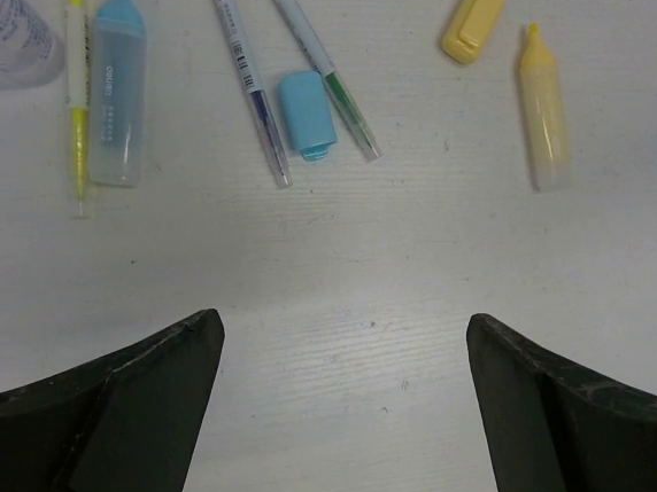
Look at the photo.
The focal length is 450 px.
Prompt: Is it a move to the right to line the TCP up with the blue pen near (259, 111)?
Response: No.

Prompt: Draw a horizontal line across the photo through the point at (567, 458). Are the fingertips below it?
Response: No.

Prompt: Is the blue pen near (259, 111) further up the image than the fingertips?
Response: Yes.

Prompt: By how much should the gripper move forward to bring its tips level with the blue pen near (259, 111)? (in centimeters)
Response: 13.7 centimeters.

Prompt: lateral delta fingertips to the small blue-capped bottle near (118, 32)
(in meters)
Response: 0.113 meters left.

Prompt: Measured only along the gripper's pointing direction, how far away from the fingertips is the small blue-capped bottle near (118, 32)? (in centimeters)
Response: 14.6 centimeters.

